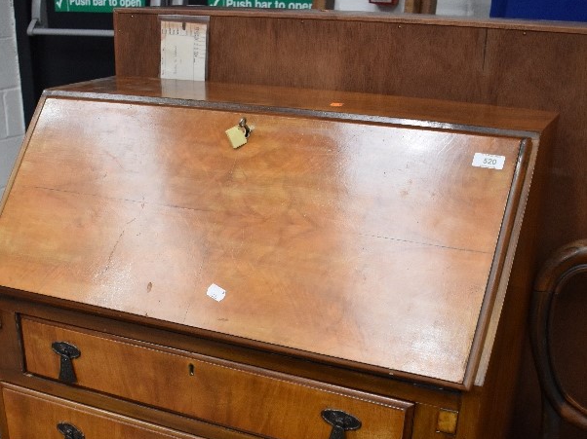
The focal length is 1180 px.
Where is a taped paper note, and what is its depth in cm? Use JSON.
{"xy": [182, 50], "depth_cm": 217.0}
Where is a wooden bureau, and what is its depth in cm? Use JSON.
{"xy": [263, 355], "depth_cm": 171.5}
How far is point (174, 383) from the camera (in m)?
1.815
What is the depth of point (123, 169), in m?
1.865
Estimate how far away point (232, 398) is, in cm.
177.0
